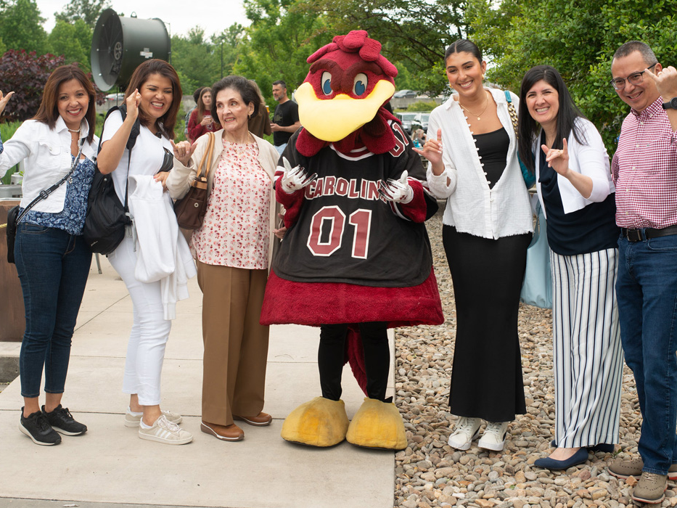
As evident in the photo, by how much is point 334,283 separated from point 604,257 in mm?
1252

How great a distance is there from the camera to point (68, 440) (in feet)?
12.2

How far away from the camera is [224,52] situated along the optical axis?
2710 inches

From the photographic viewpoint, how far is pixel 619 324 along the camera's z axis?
3.31m

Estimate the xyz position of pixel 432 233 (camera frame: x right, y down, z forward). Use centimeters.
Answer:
(149, -33, 1127)

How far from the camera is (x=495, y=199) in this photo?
11.2 feet

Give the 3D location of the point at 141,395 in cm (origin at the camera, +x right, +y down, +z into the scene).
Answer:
(-104, 74, 373)

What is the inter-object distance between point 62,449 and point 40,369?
1.39 ft

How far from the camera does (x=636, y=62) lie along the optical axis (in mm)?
2999

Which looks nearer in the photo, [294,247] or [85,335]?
[294,247]

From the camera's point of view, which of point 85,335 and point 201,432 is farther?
point 85,335

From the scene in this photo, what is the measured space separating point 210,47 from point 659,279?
7625 centimetres

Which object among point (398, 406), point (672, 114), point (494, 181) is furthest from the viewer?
point (398, 406)

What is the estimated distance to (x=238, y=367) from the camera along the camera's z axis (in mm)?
3902

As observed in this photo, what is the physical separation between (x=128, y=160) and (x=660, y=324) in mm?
2647

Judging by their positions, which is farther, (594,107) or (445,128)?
(594,107)

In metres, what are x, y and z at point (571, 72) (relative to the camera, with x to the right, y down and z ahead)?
(2.01, -1.57, 6.12)

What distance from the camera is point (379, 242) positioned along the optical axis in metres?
3.40

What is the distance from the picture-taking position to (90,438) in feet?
12.2

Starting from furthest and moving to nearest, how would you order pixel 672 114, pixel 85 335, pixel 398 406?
pixel 85 335 → pixel 398 406 → pixel 672 114

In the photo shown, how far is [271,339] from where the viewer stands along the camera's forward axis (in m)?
5.66

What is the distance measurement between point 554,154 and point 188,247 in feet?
6.36

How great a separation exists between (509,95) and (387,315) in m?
1.29
